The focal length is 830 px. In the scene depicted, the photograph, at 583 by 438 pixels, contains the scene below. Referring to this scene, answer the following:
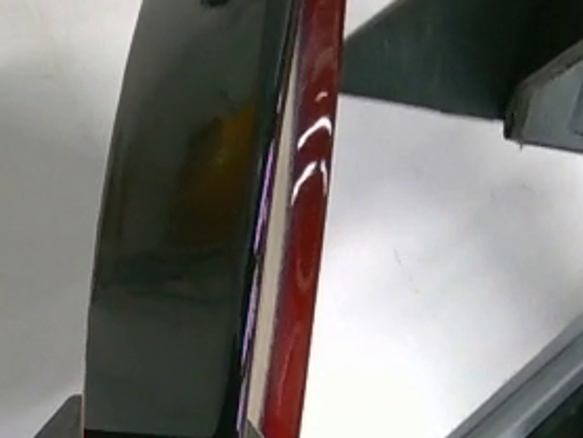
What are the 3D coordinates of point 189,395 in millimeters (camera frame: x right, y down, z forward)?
(-13, 23, 106)

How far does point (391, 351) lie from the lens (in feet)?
1.30

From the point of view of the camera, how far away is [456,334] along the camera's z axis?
16.86 inches

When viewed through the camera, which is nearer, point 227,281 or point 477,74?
point 227,281

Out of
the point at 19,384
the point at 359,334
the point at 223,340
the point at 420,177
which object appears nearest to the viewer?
the point at 223,340

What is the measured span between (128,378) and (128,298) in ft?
0.04

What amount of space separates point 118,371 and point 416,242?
0.32 metres

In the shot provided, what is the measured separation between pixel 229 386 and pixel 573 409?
0.40m

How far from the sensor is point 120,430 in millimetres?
109

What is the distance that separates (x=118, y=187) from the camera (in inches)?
4.51

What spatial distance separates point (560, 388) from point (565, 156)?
13.6 cm

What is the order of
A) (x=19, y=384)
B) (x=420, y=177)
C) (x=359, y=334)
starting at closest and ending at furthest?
(x=19, y=384) → (x=359, y=334) → (x=420, y=177)

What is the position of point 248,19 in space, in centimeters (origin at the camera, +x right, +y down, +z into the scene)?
(-0.6, -2.7, 11.5)

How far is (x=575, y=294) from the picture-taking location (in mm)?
502

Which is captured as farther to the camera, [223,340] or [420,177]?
[420,177]

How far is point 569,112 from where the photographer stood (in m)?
0.20

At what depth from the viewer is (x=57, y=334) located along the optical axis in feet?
0.96

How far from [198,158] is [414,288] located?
31.5 centimetres

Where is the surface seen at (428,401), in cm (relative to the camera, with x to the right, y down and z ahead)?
(6.6, 8.9, 40.9)

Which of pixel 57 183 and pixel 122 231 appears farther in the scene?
pixel 57 183

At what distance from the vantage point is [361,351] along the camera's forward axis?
386 mm

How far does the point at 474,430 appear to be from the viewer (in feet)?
1.40

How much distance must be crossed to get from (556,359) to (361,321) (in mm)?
147
